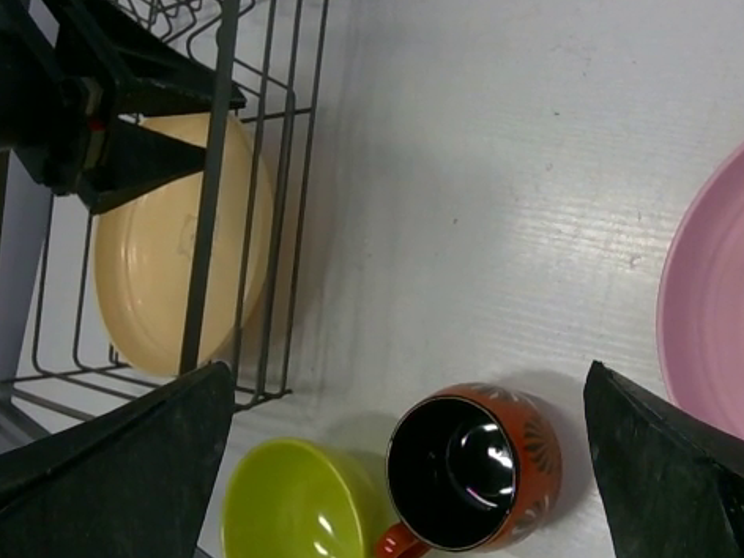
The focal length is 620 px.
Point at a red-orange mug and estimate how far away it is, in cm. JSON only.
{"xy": [472, 453], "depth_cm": 33.4}
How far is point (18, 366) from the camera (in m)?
0.68
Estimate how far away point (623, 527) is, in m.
0.12
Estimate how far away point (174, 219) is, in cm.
47.3
